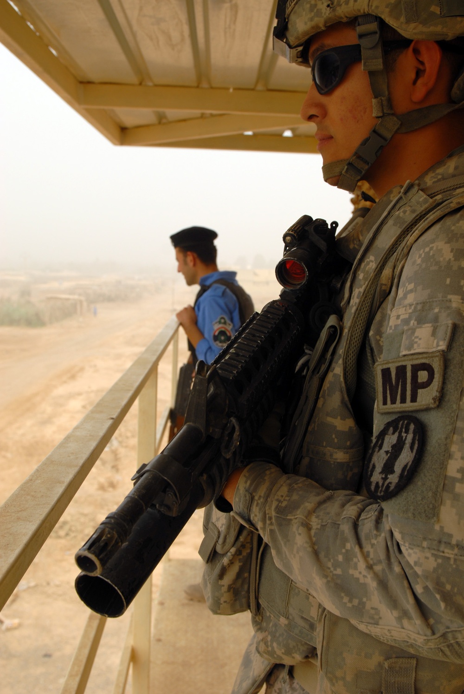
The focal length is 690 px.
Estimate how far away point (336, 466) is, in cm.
92.3
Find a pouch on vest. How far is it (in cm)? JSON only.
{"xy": [229, 563], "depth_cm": 100.6}
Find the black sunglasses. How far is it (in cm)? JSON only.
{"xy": [340, 62], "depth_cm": 96.5}
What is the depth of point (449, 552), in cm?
76.4
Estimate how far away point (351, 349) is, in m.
0.904
